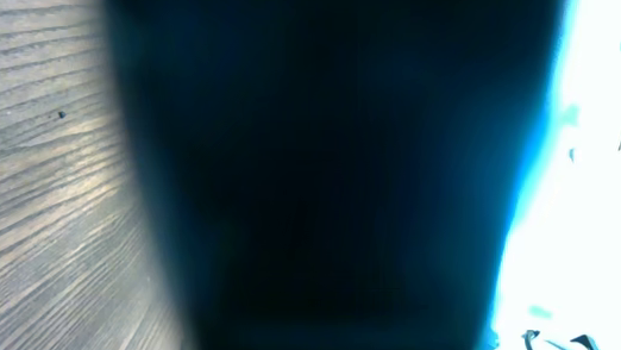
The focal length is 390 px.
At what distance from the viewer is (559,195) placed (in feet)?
3.11

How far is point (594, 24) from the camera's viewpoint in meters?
0.79

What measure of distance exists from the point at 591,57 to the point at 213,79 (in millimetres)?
918

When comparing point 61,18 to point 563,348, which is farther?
point 563,348

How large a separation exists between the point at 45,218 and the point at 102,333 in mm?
97

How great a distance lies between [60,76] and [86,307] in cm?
14.1

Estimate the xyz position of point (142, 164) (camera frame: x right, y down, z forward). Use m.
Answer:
(-0.131, -0.008, 0.310)

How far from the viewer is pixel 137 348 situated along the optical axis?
0.31 m

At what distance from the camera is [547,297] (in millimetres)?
1064

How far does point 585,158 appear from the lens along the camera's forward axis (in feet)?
2.96

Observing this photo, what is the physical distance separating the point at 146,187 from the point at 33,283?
11.6 centimetres

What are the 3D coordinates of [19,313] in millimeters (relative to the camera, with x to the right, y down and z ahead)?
(-145, 69, 202)

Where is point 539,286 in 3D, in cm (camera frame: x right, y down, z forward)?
(65.5, 31.8, 105.7)

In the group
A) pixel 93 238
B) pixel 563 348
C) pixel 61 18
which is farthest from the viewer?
pixel 563 348

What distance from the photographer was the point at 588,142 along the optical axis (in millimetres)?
885

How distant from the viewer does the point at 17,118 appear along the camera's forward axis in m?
0.20

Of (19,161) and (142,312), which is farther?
(142,312)

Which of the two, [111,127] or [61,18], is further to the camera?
[111,127]

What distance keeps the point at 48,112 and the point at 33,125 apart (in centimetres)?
1.3

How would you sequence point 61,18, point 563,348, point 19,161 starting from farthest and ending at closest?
point 563,348
point 61,18
point 19,161

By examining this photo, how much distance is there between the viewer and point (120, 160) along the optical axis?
0.948ft

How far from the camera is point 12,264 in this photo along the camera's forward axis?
197 mm

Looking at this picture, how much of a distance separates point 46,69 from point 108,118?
59 millimetres
